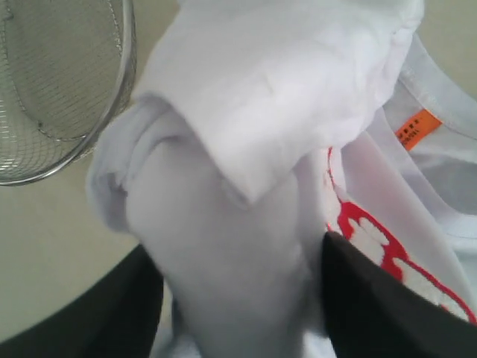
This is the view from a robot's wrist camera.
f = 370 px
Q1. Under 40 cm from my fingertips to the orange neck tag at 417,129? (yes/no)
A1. Yes.

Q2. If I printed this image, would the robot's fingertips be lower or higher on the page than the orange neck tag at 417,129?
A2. Lower.

